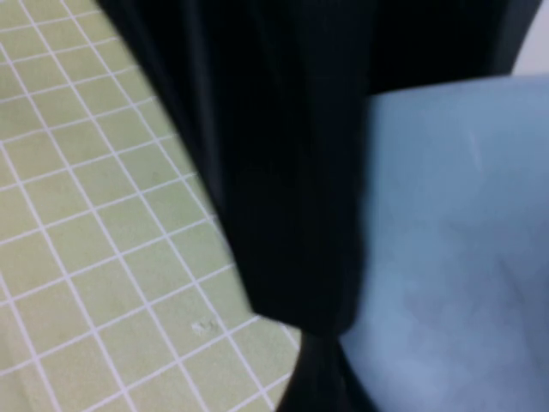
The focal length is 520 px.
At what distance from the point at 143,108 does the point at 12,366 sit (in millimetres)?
263

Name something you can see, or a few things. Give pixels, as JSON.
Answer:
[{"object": "pale blue cup wall", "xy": [455, 240]}]

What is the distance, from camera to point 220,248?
0.428 meters

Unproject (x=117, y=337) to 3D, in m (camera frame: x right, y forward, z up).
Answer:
(-0.108, 0.372, -0.090)

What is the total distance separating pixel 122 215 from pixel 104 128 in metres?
0.102

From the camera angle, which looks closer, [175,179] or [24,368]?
[24,368]

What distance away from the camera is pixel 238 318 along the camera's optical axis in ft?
1.293

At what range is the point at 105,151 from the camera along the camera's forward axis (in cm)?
47.0

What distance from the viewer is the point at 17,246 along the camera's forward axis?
0.408m

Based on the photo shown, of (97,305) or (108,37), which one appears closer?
(97,305)

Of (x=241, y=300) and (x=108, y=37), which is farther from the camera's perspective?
(x=108, y=37)

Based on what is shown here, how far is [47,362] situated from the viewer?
0.357m

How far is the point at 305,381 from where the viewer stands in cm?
8.7

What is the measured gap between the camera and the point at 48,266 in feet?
1.308

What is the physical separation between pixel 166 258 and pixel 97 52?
260mm

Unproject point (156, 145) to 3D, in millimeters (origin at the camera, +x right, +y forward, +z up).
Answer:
(-104, 484, 63)

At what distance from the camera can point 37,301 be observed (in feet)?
1.252
